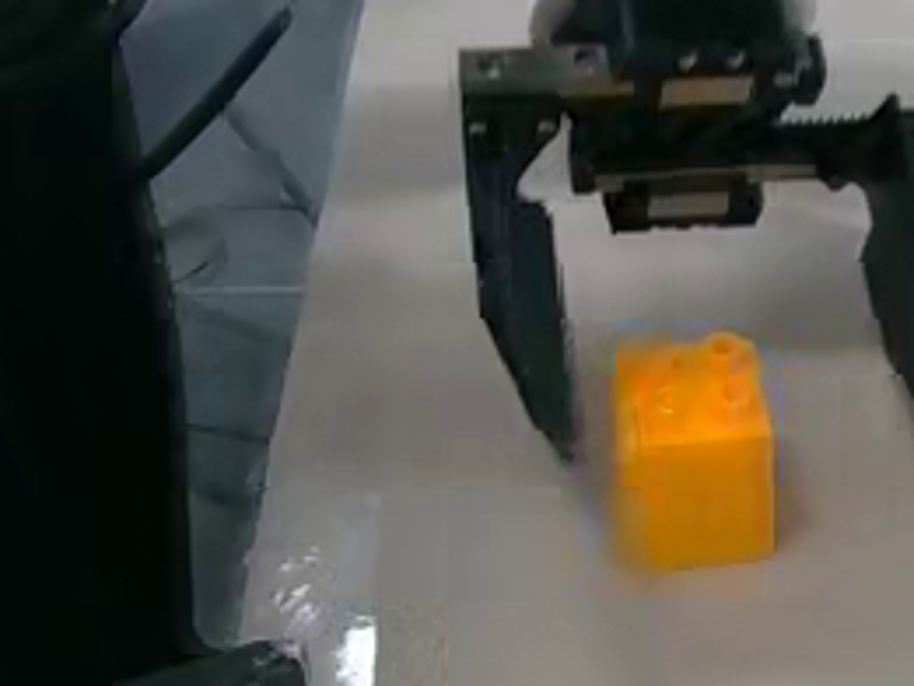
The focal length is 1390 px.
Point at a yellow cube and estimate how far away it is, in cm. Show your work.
Pixel: (691, 491)
Opposite edges: (693, 344), (693, 565)
Size in the image = 565 - 344 = 221 px
Real size ≈ 4.5 cm
Depth = focal length * real size / size in the image = 1390 * 4.5 / 221 = 28.3 cm
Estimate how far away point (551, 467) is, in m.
0.313
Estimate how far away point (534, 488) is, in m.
0.308
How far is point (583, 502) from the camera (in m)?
0.305
